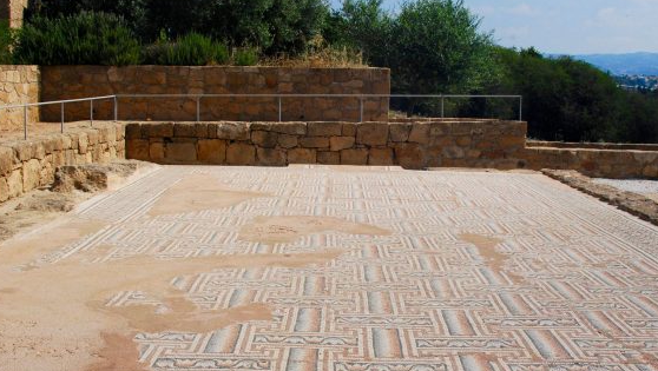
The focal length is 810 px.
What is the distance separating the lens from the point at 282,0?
2122cm

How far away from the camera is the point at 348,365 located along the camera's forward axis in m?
4.32

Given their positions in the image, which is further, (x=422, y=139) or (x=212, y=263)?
(x=422, y=139)

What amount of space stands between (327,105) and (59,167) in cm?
756

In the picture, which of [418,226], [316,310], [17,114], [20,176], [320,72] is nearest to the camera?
[316,310]

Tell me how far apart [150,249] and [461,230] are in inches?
123

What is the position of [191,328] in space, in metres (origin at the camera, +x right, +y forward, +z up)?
(-0.83, 4.91, -0.87)

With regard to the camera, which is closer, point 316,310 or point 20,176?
point 316,310

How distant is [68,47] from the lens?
1683cm

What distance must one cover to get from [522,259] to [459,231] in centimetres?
127

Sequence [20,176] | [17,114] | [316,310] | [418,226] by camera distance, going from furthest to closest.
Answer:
[17,114]
[20,176]
[418,226]
[316,310]

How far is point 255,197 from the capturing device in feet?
33.0

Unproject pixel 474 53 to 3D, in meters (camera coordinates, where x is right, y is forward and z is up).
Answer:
(4.58, 25.31, 4.15)

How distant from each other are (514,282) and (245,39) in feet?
48.2

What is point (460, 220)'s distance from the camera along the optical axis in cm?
876

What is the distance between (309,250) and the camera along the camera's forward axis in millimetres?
7102

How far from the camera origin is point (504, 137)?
16.9 metres

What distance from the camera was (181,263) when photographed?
21.4ft

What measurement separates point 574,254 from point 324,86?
35.0 ft

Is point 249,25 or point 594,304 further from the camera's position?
point 249,25

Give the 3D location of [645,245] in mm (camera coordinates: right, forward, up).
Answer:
(2967, 7522, -564)

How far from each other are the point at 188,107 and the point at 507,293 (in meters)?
12.0

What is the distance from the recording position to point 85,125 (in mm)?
13819
